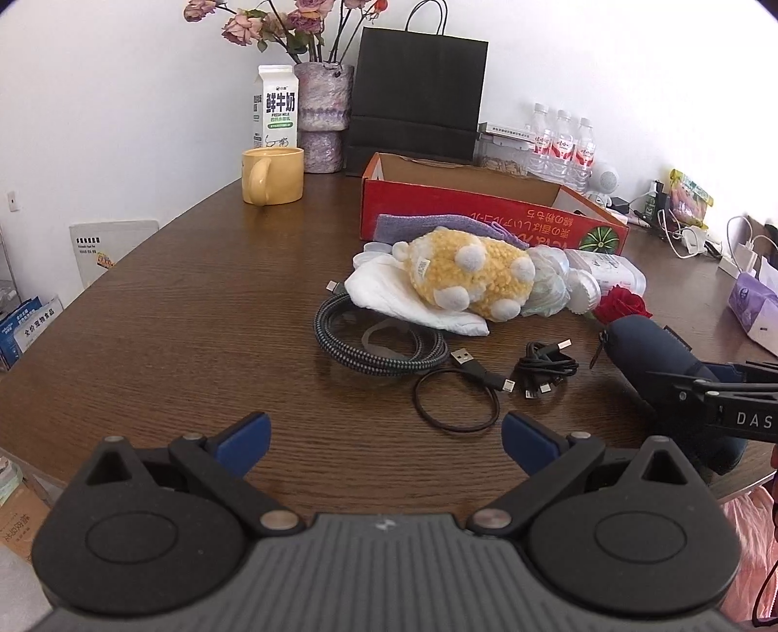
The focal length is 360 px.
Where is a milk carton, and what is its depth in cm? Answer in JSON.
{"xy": [276, 93], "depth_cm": 55.2}
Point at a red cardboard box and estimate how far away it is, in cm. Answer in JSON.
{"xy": [541, 211], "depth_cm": 35.7}
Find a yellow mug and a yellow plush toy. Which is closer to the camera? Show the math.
Yellow mug: at (271, 169), depth ≈ 45.7 cm
Yellow plush toy: at (457, 271), depth ≈ 22.9 cm
Comparison: 22.9 < 45.7
Closer: yellow plush toy
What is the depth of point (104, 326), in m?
0.228
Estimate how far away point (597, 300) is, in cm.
28.7
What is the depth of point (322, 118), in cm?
62.5
